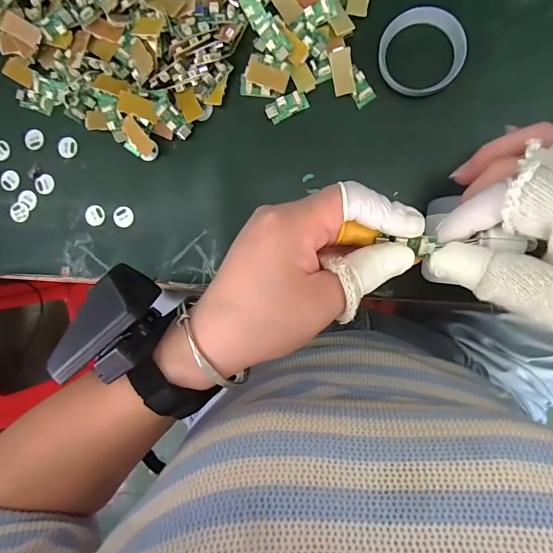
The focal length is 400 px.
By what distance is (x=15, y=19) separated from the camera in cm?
32.1

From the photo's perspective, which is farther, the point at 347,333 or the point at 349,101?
the point at 347,333

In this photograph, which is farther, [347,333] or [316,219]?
[347,333]

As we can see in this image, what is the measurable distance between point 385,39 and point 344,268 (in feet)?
0.644

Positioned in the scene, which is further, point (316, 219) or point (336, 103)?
point (336, 103)

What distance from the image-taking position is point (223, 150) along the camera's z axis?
0.316m

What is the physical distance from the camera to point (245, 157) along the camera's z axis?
0.314m

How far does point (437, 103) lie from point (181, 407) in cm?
27.1

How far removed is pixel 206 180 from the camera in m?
0.319

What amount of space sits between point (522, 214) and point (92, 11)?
34.1 cm

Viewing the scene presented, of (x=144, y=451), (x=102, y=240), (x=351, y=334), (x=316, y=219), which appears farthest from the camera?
(x=351, y=334)

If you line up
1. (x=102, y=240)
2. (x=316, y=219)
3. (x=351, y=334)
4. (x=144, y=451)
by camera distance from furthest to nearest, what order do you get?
1. (x=351, y=334)
2. (x=102, y=240)
3. (x=144, y=451)
4. (x=316, y=219)

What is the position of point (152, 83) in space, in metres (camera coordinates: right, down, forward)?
(-0.095, -0.149, 0.306)

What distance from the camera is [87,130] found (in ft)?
1.099

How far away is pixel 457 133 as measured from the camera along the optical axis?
11.42 inches

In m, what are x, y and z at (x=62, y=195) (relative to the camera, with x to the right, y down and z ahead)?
(-0.184, -0.069, 0.341)

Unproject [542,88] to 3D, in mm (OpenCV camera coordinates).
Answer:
(190, -135, 285)

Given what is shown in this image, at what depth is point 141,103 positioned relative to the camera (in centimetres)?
31.0

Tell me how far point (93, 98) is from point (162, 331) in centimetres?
22.5

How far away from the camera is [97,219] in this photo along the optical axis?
33.4 centimetres

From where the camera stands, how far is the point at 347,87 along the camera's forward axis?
298 millimetres

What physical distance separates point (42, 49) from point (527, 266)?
396 mm

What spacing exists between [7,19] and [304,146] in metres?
0.262
